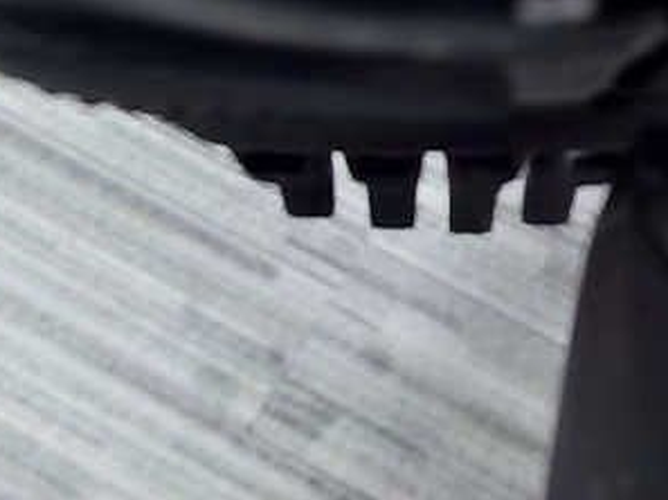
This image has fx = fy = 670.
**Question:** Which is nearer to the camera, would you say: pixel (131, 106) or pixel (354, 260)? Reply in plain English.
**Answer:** Pixel (131, 106) is nearer the lens.

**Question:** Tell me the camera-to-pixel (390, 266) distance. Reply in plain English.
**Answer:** About 561 millimetres.

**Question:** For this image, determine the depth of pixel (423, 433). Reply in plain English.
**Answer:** 518 millimetres or so.

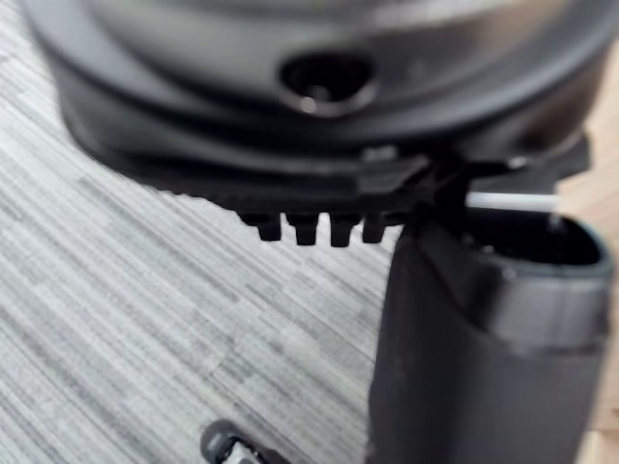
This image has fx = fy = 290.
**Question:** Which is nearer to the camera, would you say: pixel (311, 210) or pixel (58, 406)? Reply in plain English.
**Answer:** Pixel (311, 210) is nearer the lens.

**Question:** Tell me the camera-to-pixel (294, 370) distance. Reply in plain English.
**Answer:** About 497 millimetres.

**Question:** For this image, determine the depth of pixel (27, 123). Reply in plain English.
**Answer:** 587 millimetres or so.

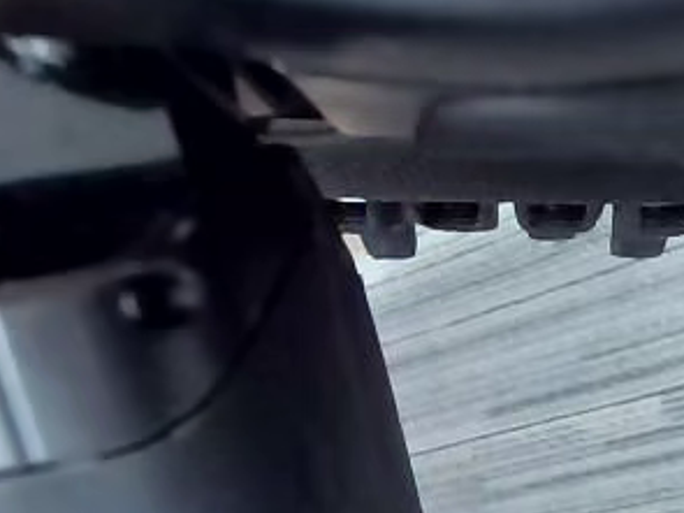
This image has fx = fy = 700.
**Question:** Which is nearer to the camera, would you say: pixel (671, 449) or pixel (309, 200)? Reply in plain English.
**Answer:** Pixel (309, 200) is nearer the lens.

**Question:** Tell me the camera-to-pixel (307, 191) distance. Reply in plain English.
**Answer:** About 66 millimetres.

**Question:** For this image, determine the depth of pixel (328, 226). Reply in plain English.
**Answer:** 68 millimetres or so.

